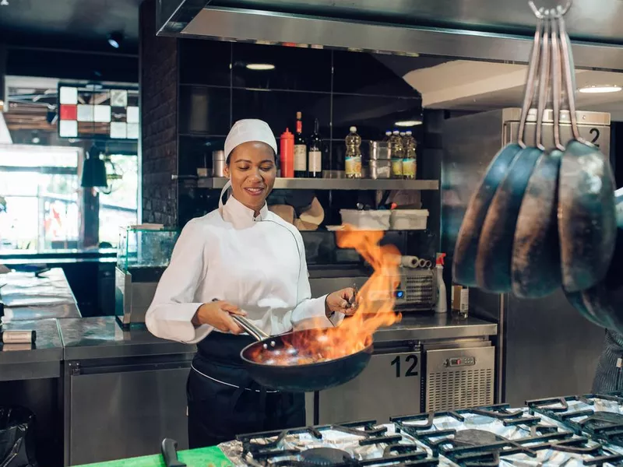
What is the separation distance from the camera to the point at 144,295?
3660 millimetres

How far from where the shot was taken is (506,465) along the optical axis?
1556 millimetres

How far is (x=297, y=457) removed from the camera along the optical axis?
1587 mm

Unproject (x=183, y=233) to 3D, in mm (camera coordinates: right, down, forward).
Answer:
(-472, -1, 2465)

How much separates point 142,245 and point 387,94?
2.11 m

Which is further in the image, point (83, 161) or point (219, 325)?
point (83, 161)

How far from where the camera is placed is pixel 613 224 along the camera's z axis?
100 centimetres

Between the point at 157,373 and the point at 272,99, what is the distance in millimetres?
2105

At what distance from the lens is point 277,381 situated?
5.63 ft

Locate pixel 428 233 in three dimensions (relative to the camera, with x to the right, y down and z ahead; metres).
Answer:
(0.83, 0.00, 4.76)

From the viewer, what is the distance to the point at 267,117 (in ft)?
15.0

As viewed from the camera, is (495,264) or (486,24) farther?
(486,24)

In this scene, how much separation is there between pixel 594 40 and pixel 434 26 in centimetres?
47

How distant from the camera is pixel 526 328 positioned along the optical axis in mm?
4168

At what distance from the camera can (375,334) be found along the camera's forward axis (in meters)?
3.77

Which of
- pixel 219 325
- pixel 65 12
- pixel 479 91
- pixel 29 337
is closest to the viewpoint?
pixel 219 325

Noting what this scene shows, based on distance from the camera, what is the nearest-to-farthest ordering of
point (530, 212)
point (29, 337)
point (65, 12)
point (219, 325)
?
point (530, 212) < point (219, 325) < point (29, 337) < point (65, 12)

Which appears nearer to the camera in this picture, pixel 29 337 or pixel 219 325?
pixel 219 325

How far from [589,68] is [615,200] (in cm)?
100

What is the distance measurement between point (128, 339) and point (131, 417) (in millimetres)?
383

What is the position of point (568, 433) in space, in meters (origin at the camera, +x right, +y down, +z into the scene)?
(0.68, 0.52, 1.76)

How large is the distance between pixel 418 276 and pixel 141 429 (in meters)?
1.95

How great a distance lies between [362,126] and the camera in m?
4.77
